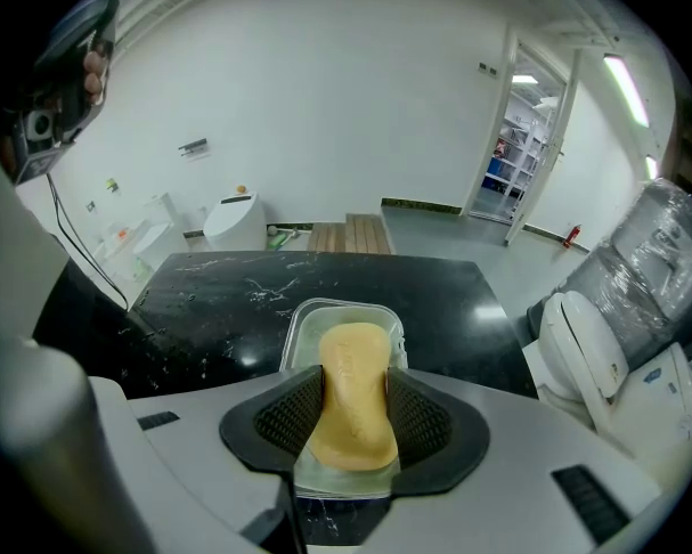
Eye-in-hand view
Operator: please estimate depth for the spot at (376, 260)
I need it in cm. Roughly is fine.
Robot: 22
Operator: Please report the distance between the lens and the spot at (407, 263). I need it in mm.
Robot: 215
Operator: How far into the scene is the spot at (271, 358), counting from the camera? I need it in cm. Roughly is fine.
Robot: 13
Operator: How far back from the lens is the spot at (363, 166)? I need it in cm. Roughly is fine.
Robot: 139
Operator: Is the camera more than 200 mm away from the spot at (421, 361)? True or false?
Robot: false
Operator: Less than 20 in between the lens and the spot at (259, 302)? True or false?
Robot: true
